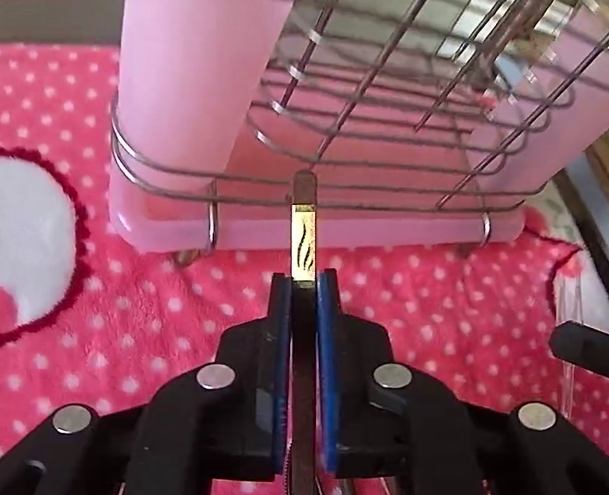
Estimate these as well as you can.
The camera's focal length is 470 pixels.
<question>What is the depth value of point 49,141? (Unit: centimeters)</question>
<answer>approx. 24.6 centimeters</answer>
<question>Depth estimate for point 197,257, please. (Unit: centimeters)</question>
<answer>approx. 25.4 centimeters</answer>
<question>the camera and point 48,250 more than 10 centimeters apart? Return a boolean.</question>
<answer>true</answer>
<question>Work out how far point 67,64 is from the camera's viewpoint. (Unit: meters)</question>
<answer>approx. 0.267 meters</answer>
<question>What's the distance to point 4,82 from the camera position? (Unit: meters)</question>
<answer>approx. 0.245 meters</answer>
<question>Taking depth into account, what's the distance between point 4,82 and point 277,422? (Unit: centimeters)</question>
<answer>approx. 28.5 centimeters</answer>
